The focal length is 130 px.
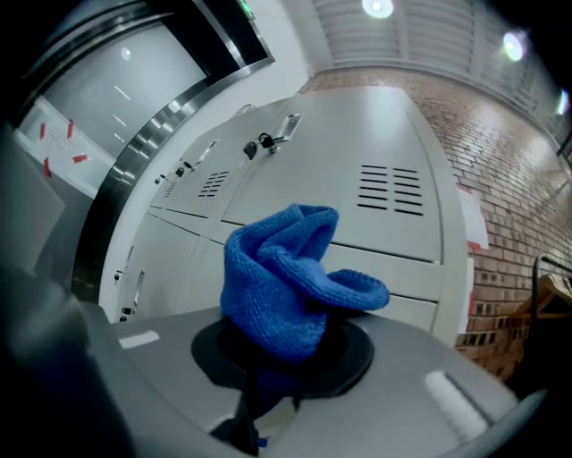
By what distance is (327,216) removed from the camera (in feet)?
0.303

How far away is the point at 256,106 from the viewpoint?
54.6 centimetres

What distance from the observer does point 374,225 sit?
108mm

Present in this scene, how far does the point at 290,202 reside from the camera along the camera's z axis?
152 millimetres

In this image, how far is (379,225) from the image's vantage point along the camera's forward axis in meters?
0.106

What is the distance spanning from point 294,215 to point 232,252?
46 mm

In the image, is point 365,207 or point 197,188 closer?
point 365,207

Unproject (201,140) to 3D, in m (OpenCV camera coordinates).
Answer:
(-0.390, -0.400, 0.493)

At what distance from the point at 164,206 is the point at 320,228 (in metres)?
0.484

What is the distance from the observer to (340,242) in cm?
11.4

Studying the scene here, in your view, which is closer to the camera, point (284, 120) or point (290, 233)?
point (290, 233)

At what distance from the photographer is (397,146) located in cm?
12.9

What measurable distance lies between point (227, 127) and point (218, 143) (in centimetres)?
12.3

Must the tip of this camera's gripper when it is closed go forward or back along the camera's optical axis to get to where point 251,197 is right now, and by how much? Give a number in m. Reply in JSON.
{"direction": "forward", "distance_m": 0.075}

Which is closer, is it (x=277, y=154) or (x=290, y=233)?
(x=290, y=233)

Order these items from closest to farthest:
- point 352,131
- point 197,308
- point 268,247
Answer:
point 268,247 → point 197,308 → point 352,131

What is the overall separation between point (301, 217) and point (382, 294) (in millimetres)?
71

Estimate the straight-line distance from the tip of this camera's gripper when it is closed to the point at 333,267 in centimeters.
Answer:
5.0

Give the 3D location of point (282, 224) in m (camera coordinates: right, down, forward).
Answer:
(-0.003, -0.002, 0.084)

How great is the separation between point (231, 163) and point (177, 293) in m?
0.259

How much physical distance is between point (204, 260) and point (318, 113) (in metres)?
0.336

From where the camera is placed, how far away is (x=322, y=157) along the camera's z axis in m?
0.164

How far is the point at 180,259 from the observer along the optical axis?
19.1 centimetres

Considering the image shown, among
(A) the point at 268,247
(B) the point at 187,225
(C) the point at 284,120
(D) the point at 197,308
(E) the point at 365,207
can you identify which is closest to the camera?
(A) the point at 268,247

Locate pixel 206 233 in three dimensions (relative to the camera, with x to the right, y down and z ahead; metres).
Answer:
(-0.125, 0.007, 0.190)

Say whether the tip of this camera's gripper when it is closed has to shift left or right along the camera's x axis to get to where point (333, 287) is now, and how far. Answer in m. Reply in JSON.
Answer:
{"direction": "right", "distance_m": 0.032}

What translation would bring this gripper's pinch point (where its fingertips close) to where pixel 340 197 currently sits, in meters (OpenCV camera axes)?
(0.062, -0.085, 0.025)
